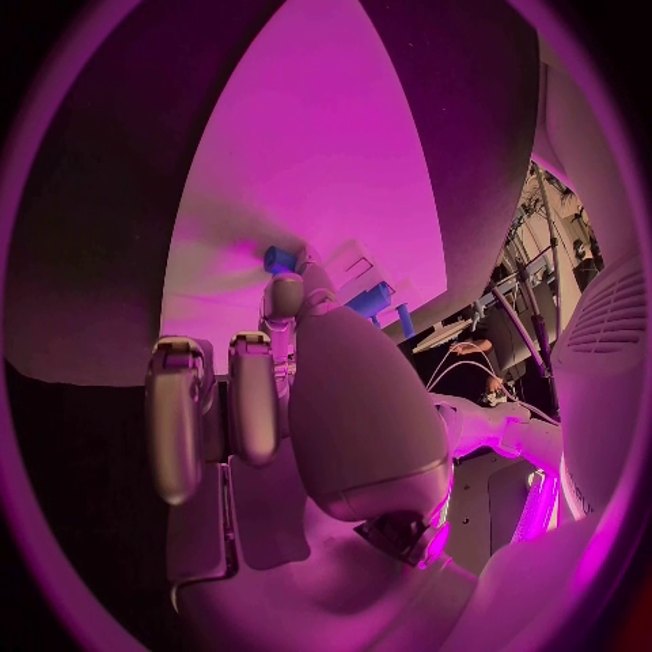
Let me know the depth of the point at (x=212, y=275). around 0.113m
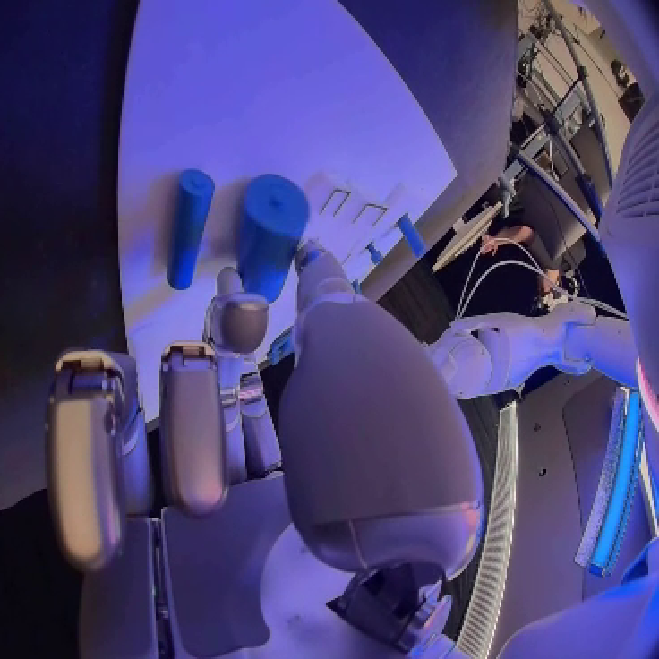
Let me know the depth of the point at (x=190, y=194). around 0.077m
